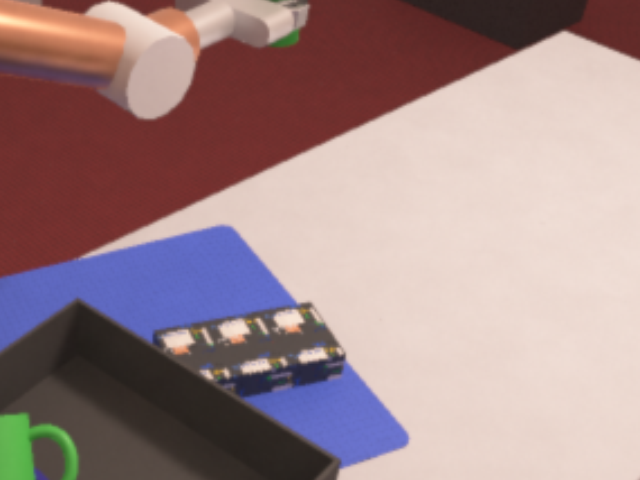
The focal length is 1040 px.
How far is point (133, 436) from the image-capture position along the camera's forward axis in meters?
0.960

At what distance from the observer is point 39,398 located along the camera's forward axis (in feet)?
3.204

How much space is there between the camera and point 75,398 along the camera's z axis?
0.985 meters

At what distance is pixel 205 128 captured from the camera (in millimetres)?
2823

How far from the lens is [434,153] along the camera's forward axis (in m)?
1.443

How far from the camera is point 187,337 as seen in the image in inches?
40.63

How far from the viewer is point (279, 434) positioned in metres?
0.908

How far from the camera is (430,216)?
4.342ft
